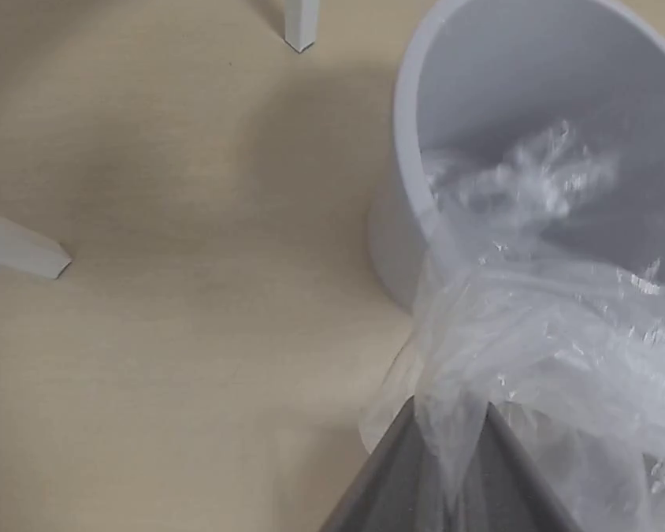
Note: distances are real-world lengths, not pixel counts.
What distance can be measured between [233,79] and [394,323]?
297 millimetres

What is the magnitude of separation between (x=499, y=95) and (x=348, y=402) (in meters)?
0.295

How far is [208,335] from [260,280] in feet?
0.222

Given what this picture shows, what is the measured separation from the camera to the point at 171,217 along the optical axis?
1.267 ft

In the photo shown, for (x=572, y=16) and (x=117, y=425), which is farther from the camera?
(x=117, y=425)

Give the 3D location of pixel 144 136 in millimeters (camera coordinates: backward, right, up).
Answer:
(-394, -193, 120)

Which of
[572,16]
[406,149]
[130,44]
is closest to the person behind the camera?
[406,149]

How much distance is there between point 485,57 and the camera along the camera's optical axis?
231mm

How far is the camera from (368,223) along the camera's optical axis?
387 mm

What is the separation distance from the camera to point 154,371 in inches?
14.48

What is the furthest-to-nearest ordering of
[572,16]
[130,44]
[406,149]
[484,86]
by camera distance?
1. [130,44]
2. [484,86]
3. [572,16]
4. [406,149]

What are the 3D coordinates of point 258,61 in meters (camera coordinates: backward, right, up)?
(-0.413, -0.088, 0.215)

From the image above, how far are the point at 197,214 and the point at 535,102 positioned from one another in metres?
0.317

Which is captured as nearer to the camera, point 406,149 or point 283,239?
point 406,149

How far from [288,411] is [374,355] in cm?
9.2

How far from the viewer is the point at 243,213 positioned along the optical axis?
0.392 metres

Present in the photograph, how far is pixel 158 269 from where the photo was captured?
0.380 metres

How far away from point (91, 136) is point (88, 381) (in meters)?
0.230

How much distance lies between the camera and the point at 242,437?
0.365m

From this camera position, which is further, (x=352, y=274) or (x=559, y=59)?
(x=352, y=274)

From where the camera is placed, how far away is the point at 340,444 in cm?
37.0

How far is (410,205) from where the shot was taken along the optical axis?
0.149m

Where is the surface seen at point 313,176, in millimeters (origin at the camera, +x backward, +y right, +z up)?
(-401, -21, 86)
